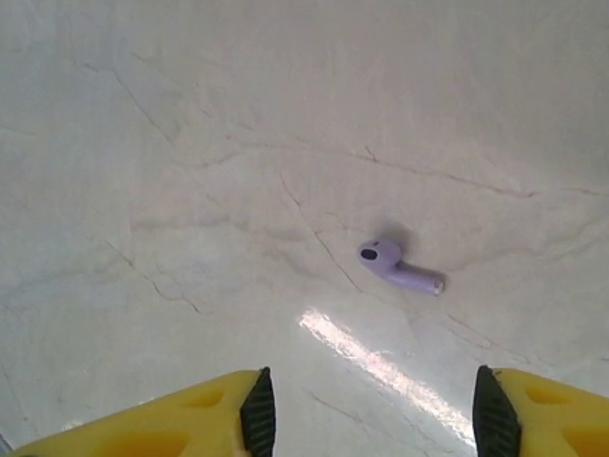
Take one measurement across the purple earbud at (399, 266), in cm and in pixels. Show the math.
True size ≈ 3.1 cm
Opposite edges: (365, 244), (439, 293)
Size in pixels = sqrt((439 - 365)^2 + (293 - 244)^2) = 89 px
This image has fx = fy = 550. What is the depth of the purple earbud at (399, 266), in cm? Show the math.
Distance = focal length * true size / size in pixels = 550 * 3.1 / 89 = 19.2 cm
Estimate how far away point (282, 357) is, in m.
0.229
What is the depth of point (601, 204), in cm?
17.1
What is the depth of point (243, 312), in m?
0.240
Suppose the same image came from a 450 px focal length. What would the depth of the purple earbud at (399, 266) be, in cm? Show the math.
Distance = focal length * true size / size in pixels = 450 * 3.1 / 89 = 15.7 cm
